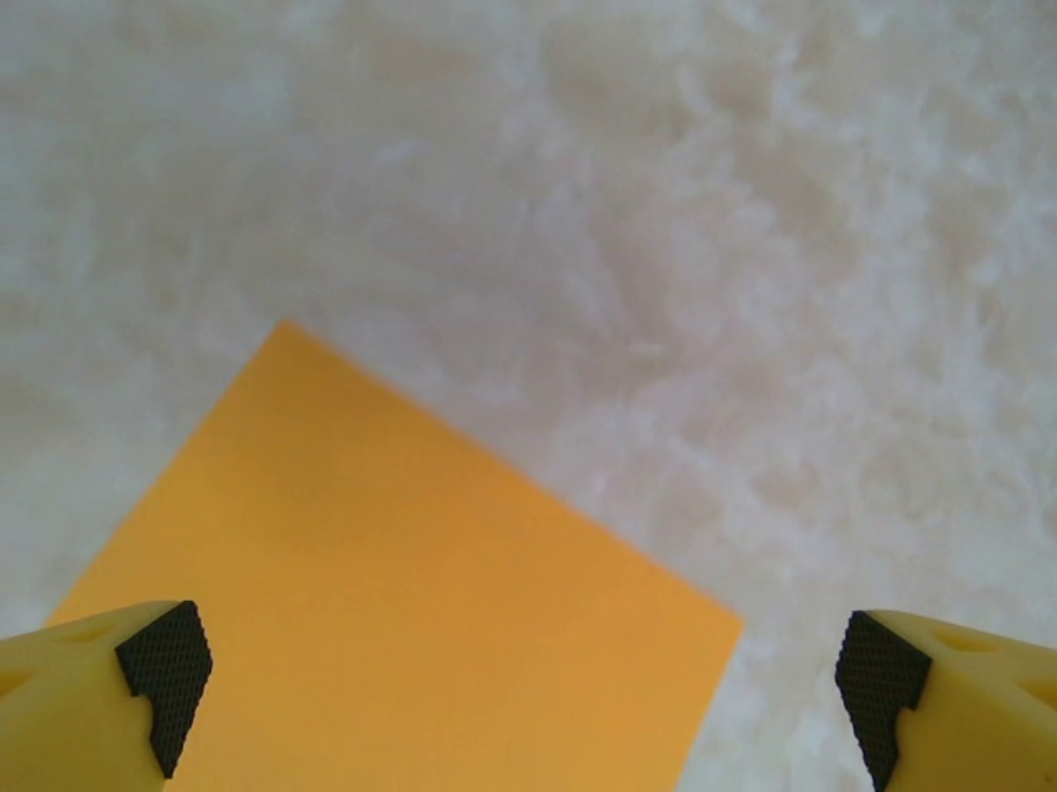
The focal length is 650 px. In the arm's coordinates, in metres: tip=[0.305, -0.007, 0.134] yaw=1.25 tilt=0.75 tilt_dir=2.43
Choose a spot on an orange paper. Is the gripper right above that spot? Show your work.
Orange paper: at (423, 627)
Spot straight below the gripper: (391, 591)
Error right in the image ≈ 0.010 m
Error up in the image ≈ -0.012 m
Image right, in the arm's axes = (cos(yaw), sin(yaw)) = (cos(1.25), sin(1.25)) = (0.315, 0.949)
Image up, in the arm's axes = (-sin(yaw), cos(yaw)) = (-0.949, 0.315)
Move = error right · image right + error up · image up = 0.010 · (0.315, 0.949) + (-0.012) · (-0.949, 0.315) = (0.015, 0.006) m
New position = tip + move = (0.305, -0.007) + (0.015, 0.006) = (0.320, -0.001) m
Length of the move = √(0.015² + 0.006²) = 0.016 m
Lined up (within 0.02 m)? 0.016 < 0.02, so yes
